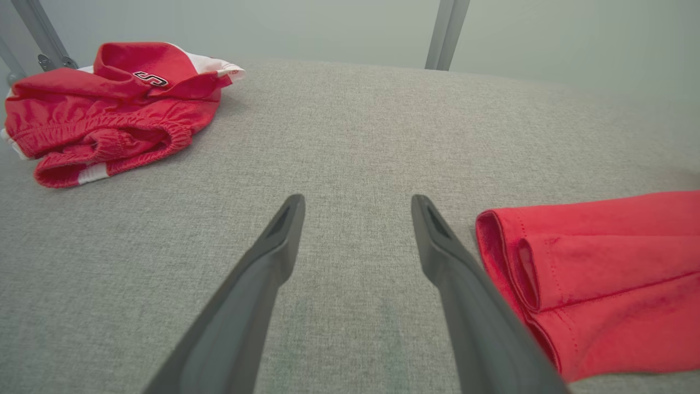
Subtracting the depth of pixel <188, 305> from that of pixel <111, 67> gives 5 cm.
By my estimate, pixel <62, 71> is 20 cm from the camera.
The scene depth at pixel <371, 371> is 12 cm.
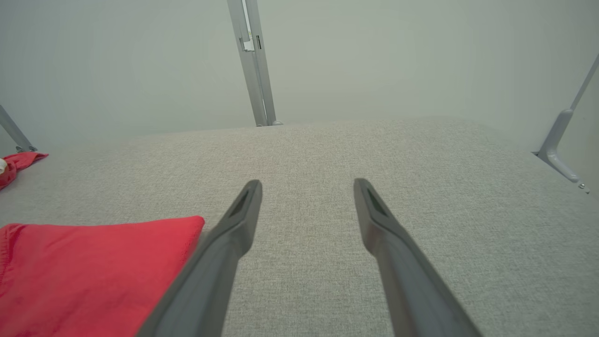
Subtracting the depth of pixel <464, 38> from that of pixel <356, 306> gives -37 cm.
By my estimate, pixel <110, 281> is 19 cm from the camera.
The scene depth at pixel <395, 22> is 53 cm.
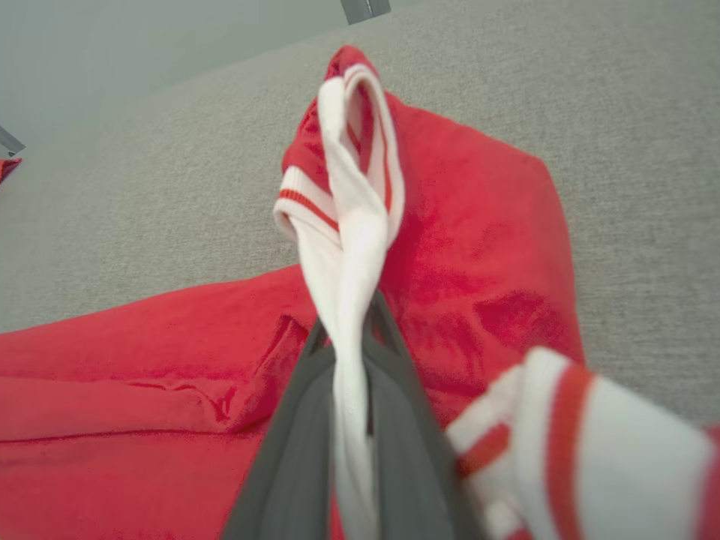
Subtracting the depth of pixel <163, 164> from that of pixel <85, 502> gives -12 cm.
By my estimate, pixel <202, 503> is 13 cm from the camera.
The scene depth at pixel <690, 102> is 15 cm.
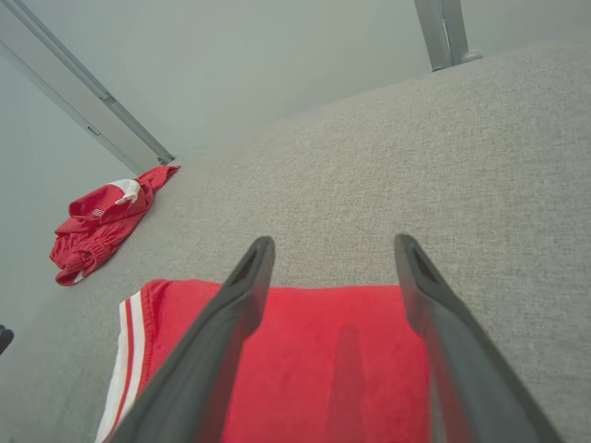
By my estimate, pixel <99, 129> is 95 cm from the camera.
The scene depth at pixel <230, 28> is 62 cm.
